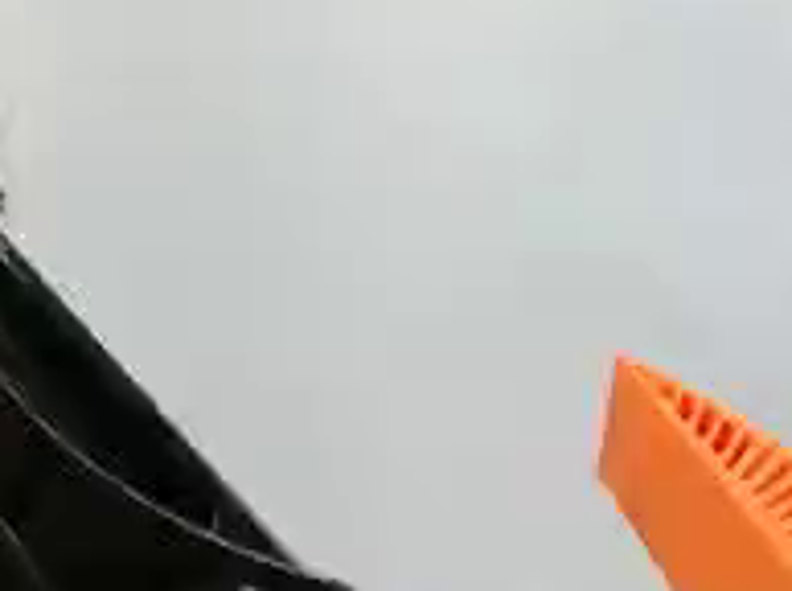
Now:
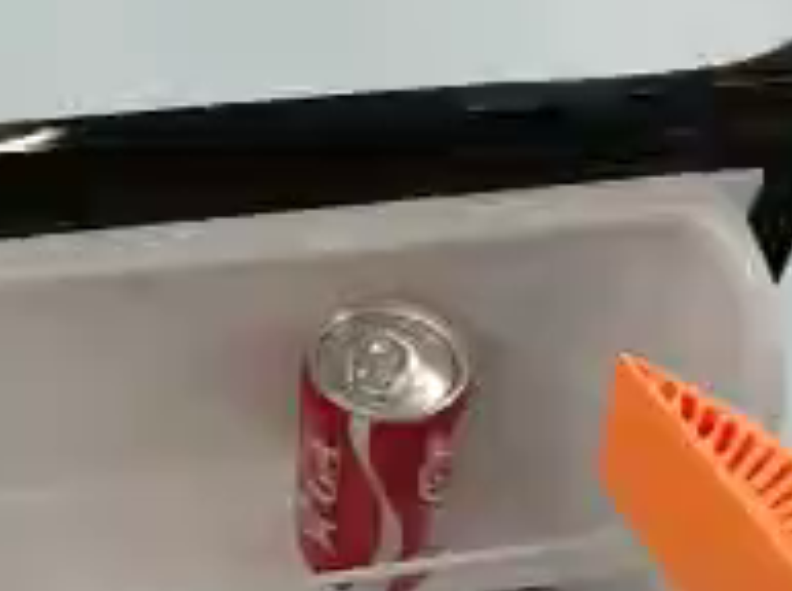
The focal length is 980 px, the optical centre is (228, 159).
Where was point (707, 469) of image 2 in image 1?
on the gripper
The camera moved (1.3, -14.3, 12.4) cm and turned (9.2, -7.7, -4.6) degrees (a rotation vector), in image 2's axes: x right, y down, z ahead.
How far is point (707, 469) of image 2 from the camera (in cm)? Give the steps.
Match in image 1: it moves with the camera, so can't triangulate
Depth: about 14.6 cm
